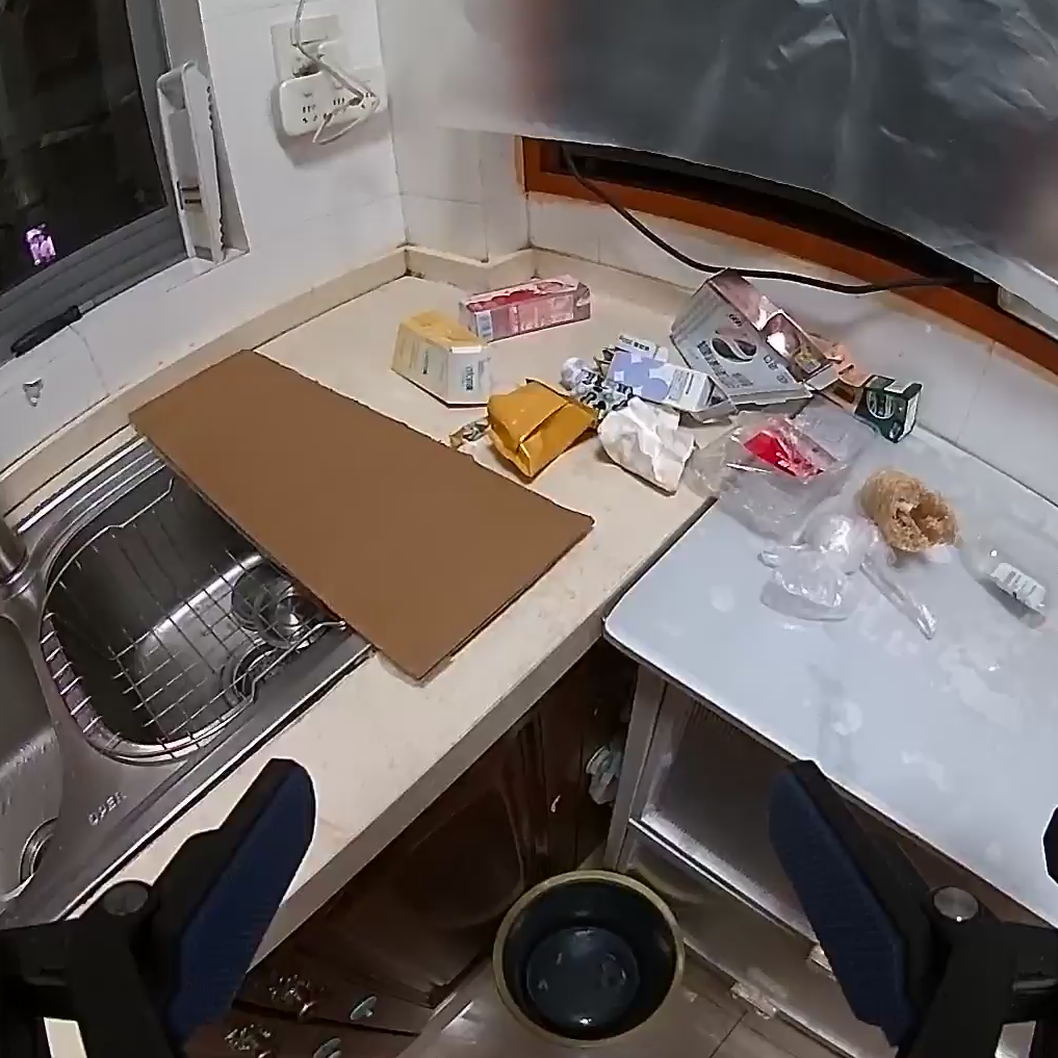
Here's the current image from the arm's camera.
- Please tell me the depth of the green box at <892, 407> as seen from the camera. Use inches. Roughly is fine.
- ~19 inches.
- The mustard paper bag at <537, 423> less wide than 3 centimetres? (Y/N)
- N.
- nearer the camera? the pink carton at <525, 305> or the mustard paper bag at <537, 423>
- The mustard paper bag.
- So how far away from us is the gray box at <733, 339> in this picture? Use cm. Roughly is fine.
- ~55 centimetres.
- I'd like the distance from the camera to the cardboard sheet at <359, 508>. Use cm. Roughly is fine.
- ~44 centimetres.
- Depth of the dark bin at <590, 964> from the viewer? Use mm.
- ~825 millimetres.
